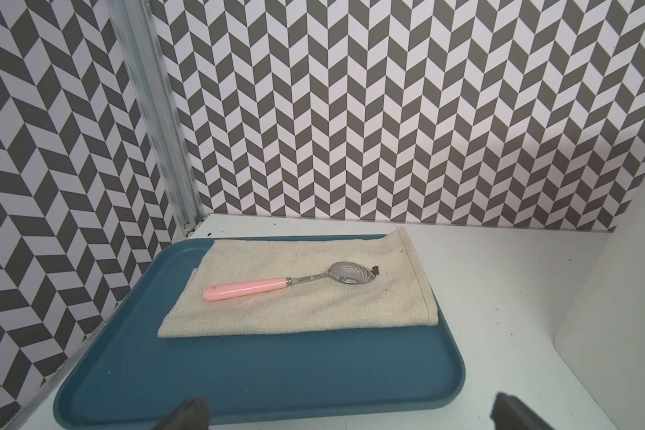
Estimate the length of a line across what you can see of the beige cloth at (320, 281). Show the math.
Actual size ≈ 26.4 cm
Edge pixels: (184, 289), (425, 276)
Size in pixels = √((425 - 184)² + (289 - 276)²) = 241 px
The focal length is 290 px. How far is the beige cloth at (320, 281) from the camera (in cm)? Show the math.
Depth = focal length × actual size / size in pixels = 290 × 26.4 / 241 = 31.8 cm
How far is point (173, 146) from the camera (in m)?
0.444
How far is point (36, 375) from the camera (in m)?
0.286
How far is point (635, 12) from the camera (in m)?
0.359
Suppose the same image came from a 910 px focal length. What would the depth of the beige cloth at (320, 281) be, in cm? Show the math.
Depth = focal length × actual size / size in pixels = 910 × 26.4 / 241 = 99.7 cm
